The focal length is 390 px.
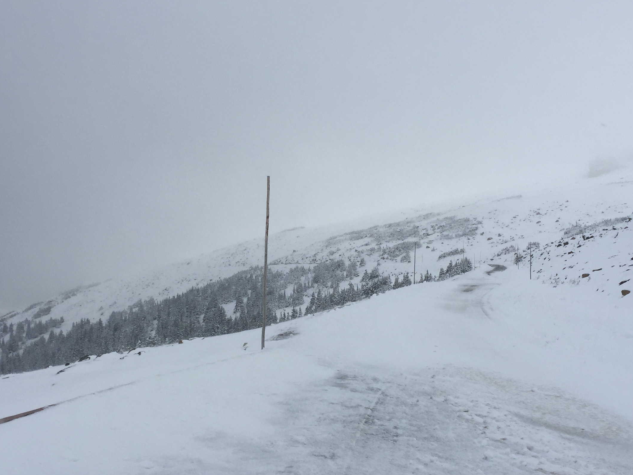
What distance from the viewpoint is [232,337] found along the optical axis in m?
24.7

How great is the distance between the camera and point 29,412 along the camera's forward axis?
6597mm

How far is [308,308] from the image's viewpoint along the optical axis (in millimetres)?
74720

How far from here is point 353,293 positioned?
69829 mm

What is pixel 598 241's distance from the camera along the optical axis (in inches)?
1226

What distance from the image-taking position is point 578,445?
572cm

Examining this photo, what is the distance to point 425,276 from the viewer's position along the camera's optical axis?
231ft

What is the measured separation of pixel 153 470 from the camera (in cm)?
421

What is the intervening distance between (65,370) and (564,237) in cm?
8510

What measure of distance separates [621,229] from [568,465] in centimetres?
3341

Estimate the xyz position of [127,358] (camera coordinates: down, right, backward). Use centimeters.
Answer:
(756, -1164, -2262)

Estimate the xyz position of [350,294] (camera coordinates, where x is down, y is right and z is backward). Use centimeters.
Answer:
(1092, 579, -6991)

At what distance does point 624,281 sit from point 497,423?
15322 mm

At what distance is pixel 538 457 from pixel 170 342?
2527 inches

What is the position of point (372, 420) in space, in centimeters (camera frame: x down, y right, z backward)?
(322, 94, -651)

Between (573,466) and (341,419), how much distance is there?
3320mm

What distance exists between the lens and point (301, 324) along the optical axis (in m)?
20.8

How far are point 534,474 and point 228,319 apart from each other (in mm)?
73260
